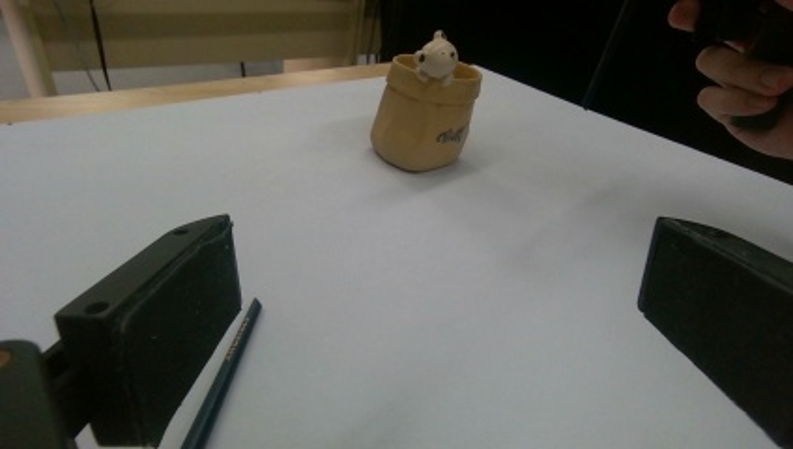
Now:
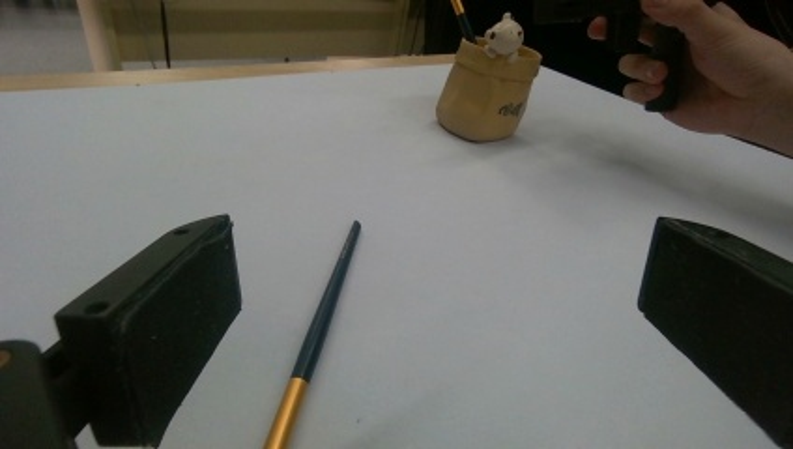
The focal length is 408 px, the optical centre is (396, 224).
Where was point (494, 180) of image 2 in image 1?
[432, 220]
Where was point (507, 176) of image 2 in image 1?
[447, 213]
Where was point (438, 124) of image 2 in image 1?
[374, 152]
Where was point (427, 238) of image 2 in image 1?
[345, 308]
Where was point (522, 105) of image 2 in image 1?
[464, 129]
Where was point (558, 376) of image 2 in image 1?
out of view
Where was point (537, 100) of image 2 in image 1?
[485, 116]
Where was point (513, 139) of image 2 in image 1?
[458, 164]
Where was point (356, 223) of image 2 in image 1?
[257, 299]
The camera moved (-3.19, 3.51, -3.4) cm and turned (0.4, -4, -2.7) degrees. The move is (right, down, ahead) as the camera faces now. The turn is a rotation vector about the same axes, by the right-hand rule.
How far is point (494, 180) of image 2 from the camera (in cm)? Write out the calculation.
Same point in image 1: (432, 220)
Lens distortion: small
Corrected for the turn = (432, 220) rotated by (-0.4, 4, 2.7) degrees = (461, 225)
Parallax in y = 225 − 180 = 45 px
Pixels from centre = 225 − 224 = 1 px
Depth = (focal length × move down − pixels from centre × move ahead) ÷ parallax = (408 × 3.51 − 1 × (-3.4)) ÷ 45 = (1432.08 − (-3.4)) ÷ 45 = 1435.48 ÷ 45 = 31.9 cm
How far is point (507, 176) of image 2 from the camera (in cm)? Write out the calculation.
Same point in image 1: (447, 213)
Lens distortion: small
Corrected for the turn = (447, 213) rotated by (-0.4, 4, 2.7) degrees = (477, 219)
Parallax in y = 219 − 176 = 43 px
Pixels from centre = 219 − 224 = -5 px
Depth = (focal length × move down − pixels from centre × move ahead) ÷ parallax = (408 × 3.51 − (-5) × (-3.4)) ÷ 43 = (1432.08 − 17) ÷ 43 = 1415.08 ÷ 43 = 32.9 cm
